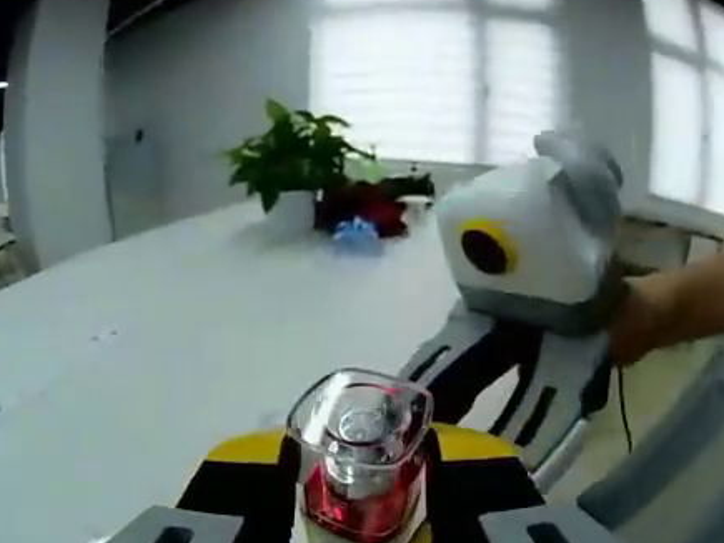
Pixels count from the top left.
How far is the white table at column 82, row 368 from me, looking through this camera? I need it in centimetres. About 34 cm
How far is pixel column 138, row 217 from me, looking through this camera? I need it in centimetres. About 266 cm
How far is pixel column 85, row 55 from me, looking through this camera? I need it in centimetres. About 156 cm
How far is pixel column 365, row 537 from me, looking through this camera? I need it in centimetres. About 9 cm
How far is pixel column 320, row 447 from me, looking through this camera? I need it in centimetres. About 9 cm
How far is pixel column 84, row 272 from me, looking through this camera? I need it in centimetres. About 67 cm
